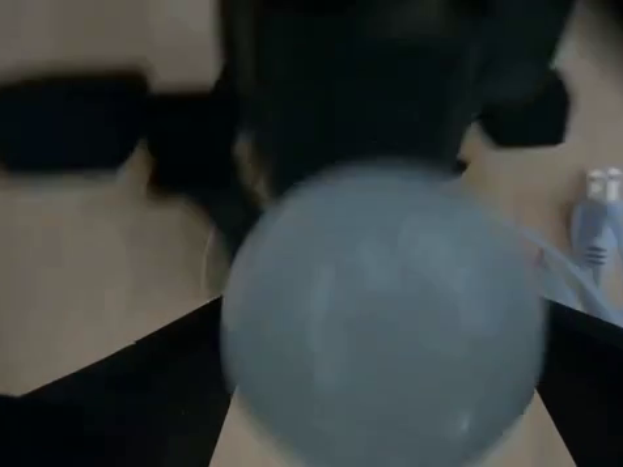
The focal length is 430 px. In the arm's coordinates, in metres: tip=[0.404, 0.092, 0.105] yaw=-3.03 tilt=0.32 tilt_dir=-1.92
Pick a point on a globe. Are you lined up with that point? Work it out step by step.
Globe: at (382, 310)
Going straight down, the gripper lands at: (381, 306)
Error right in the picture ≈ -0.009 m
Error up in the picture ≈ 0.009 m
Picture right, in the arm's axes = (cos(yaw), sin(yaw)) = (cos(-3.03), sin(-3.03)) = (-0.994, -0.111)
Picture up, in the arm's axes = (-sin(yaw), cos(yaw)) = (0.111, -0.994)
Move = error right × picture right + error up × picture up = -0.009 × (-0.994, -0.111) + 0.009 × (0.111, -0.994) = (0.010, -0.008) m
Target = tip + move = (0.404, 0.092) + (0.010, -0.008) = (0.414, 0.084) m
Distance to move = √(0.010² + (-0.008)²) = 0.013 m
Lined up (within 0.02 m)? 0.013 < 0.02, so yes
